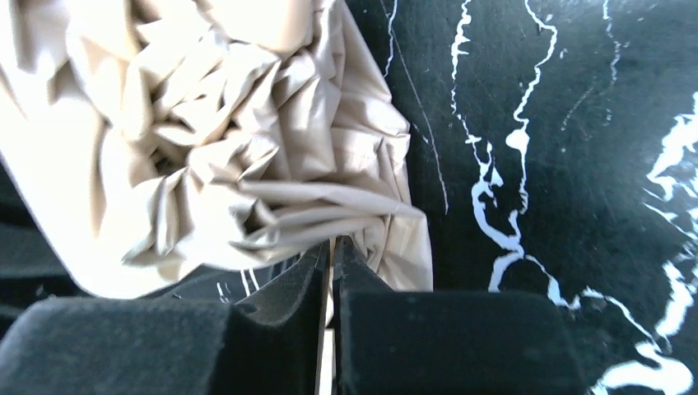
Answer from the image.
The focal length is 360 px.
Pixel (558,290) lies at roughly 12.7 cm from the camera.
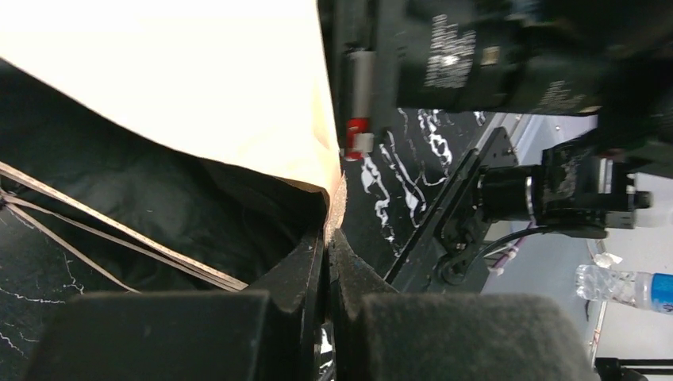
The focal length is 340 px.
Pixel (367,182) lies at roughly 29.3 cm from the camera.
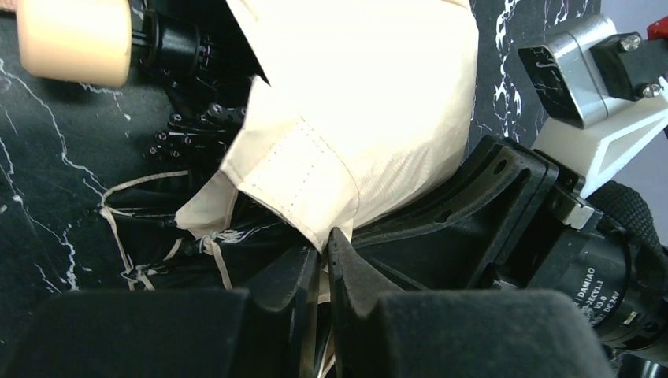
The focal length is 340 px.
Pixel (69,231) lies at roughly 13.2 cm from the camera.
